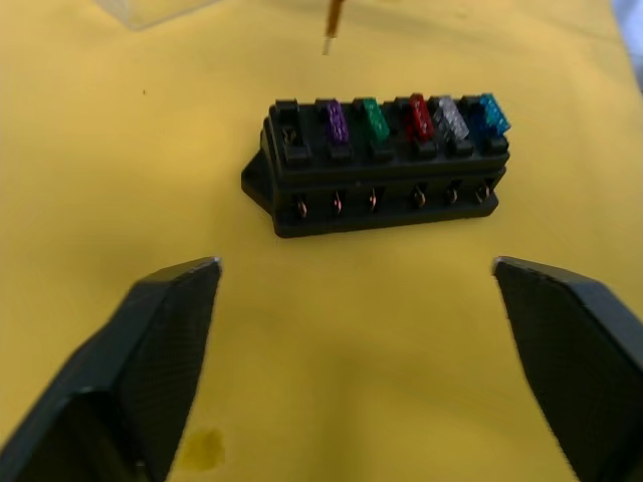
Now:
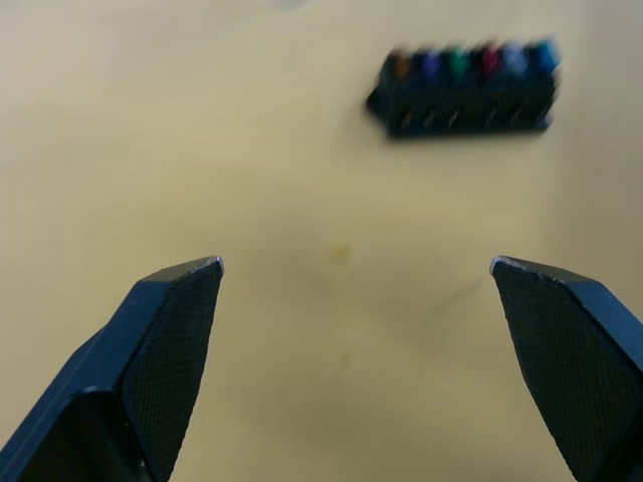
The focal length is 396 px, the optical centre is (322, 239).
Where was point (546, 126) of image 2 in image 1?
[491, 209]
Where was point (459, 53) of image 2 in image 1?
[376, 107]
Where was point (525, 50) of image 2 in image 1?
[461, 108]
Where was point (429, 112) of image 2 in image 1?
[338, 195]
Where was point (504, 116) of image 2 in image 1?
[442, 198]
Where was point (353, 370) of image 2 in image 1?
out of view
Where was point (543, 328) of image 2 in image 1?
on the gripper
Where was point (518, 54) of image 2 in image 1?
[454, 112]
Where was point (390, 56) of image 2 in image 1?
[275, 107]
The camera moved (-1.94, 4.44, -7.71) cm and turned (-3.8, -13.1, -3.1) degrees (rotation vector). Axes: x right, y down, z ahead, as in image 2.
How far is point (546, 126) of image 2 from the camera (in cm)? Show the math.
Match in image 1: (491, 209)
Lens distortion: small
Without the rotation = (491, 209) rotated by (3.8, 13.1, 3.1) degrees = (616, 189)
Parallax in x = 616 - 546 = 70 px
Pixels from centre = 616 - 322 = 294 px
Depth = (focal length * move right - pixels from centre * move ahead) / parallax = (396 * (-1.94) - 294 * (-7.71)) / 70 = (-768.24 - (-2266.74)) / 70 = 1498.5 / 70 = 21.4 cm
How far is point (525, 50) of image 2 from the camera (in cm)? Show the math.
Match in image 1: (461, 108)
Lens distortion: small
Without the rotation = (461, 108) rotated by (3.8, 13.1, 3.1) degrees = (588, 71)
Parallax in x = 588 - 525 = 63 px
Pixels from centre = 588 - 322 = 266 px
Depth = (focal length * move right - pixels from centre * move ahead) / parallax = (396 * (-1.94) - 266 * (-7.71)) / 63 = (-768.24 - (-2050.86)) / 63 = 1282.62 / 63 = 20.4 cm
